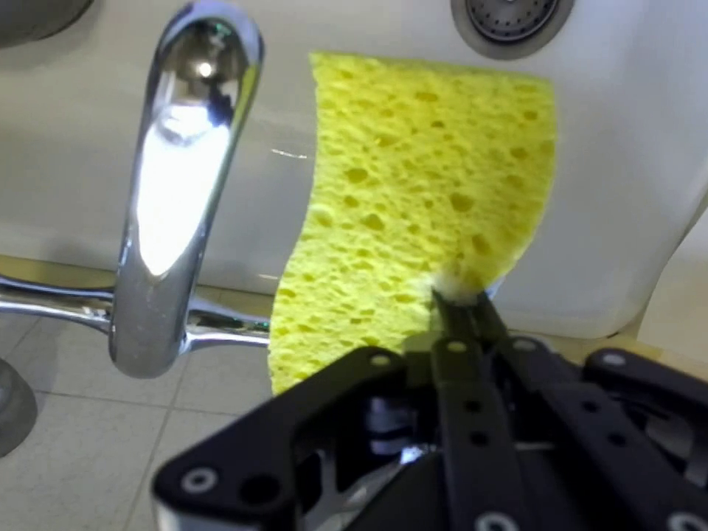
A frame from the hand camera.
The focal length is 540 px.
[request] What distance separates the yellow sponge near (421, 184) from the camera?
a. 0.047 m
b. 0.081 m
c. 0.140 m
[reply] c
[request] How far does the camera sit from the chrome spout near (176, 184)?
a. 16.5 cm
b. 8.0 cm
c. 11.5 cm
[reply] a
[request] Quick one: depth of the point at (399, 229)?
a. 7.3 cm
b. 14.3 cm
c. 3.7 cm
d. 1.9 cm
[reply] b
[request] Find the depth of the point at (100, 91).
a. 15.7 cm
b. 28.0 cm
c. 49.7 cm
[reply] c
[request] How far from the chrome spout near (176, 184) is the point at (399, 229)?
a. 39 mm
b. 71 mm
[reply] b
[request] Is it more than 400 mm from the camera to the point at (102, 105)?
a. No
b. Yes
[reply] b
